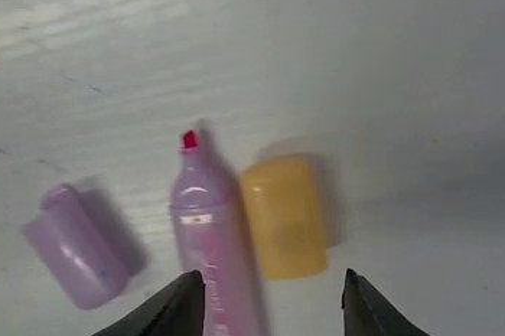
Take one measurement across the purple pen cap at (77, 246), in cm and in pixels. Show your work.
Real size: about 2.3 cm
Opposite edges: (48, 266), (100, 232)
Apparent size = sqrt((100 - 48)^2 + (266 - 232)^2) = 62 px
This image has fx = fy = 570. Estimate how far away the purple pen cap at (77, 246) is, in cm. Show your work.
Depth = focal length * real size / apparent size = 570 * 2.3 / 62 = 21.1 cm
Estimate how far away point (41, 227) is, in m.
0.203
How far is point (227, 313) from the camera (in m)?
0.207
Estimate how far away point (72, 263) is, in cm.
20.5
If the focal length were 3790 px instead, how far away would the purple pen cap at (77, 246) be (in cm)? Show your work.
Depth = focal length * real size / apparent size = 3790 * 2.3 / 62 = 140.6 cm
